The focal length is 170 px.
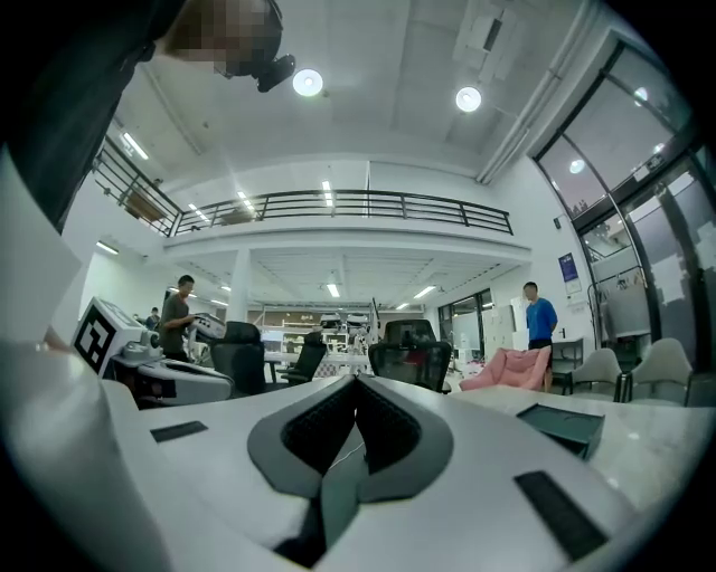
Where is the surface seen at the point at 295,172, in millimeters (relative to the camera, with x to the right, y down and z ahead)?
(-1505, -2886, 3526)

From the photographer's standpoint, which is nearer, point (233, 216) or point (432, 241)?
point (432, 241)

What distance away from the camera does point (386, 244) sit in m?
2.508

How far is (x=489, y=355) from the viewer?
326.2 centimetres

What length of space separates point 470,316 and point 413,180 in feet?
14.123

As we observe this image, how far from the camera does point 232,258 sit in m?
2.786

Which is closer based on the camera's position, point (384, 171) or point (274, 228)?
point (274, 228)

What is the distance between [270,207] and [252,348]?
2896mm

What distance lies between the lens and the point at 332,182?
3.812 metres

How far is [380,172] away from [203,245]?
4.062m

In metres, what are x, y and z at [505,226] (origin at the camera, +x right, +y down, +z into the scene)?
(3.301, -1.425, 2.927)

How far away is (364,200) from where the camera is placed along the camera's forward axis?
9.637 feet

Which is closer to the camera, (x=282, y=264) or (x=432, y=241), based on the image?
(x=432, y=241)

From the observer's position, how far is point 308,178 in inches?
144.58

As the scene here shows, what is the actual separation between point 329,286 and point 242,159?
13.005 ft

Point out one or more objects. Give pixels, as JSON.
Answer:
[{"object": "box", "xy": [559, 425]}]

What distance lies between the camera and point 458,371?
4588 millimetres

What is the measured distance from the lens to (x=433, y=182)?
334.3 cm
